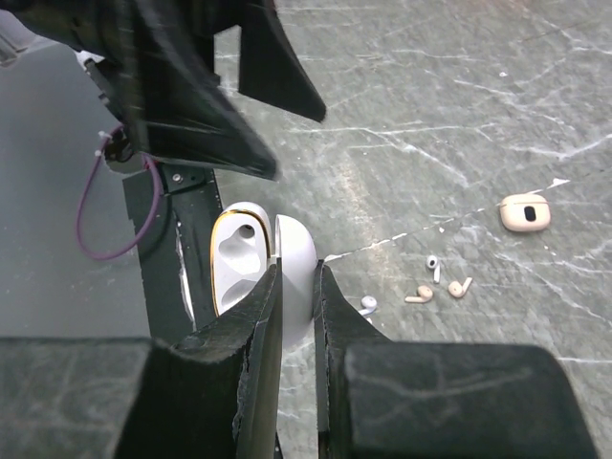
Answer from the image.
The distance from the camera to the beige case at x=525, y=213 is 43.3 centimetres.
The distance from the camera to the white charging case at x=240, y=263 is 14.7 centimetres.
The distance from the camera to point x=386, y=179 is 49.1 centimetres.
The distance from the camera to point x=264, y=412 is 8.5 centimetres.
